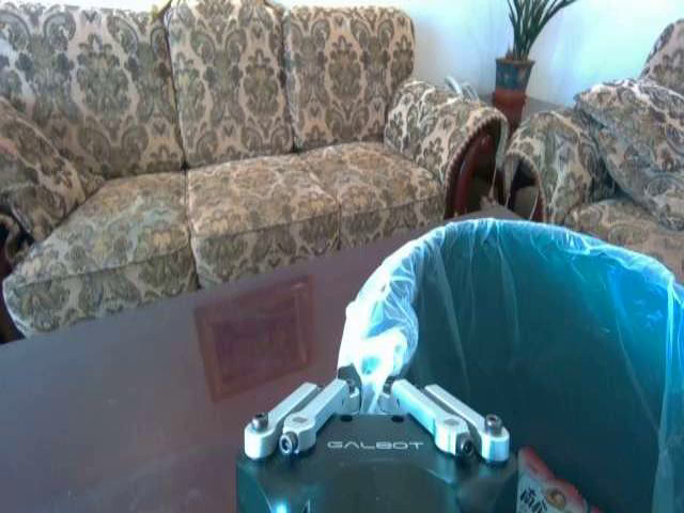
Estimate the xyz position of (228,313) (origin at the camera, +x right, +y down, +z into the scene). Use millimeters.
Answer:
(-287, 99, 848)

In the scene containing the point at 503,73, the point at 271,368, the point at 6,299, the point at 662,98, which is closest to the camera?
the point at 271,368

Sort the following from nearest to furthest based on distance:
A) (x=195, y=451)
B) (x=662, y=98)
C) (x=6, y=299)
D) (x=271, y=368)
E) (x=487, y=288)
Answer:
(x=487, y=288) < (x=195, y=451) < (x=271, y=368) < (x=6, y=299) < (x=662, y=98)

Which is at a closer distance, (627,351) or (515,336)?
(627,351)

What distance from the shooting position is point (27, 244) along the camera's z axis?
3.690 feet

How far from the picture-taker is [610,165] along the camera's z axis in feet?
4.70

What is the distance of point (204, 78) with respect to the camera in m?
1.61

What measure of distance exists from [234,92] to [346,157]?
58.7 centimetres

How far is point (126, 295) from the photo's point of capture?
3.822 feet

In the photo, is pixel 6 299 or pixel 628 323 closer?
pixel 628 323

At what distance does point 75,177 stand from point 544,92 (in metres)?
3.27

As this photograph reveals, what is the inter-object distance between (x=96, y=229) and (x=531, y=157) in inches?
66.06

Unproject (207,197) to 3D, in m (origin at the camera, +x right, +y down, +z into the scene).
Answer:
(-0.552, -0.188, 1.391)

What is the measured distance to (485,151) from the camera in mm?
1638

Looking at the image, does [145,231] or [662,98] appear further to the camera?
[662,98]

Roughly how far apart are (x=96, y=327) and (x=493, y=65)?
2.77 m

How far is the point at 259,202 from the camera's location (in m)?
1.34

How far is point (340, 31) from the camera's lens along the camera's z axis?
70.78 inches

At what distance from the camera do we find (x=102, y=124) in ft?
4.83

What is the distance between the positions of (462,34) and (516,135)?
1.20 metres

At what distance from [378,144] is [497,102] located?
114.6cm

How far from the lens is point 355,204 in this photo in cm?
142.5

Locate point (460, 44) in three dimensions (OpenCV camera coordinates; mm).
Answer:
(809, -1143, 2450)
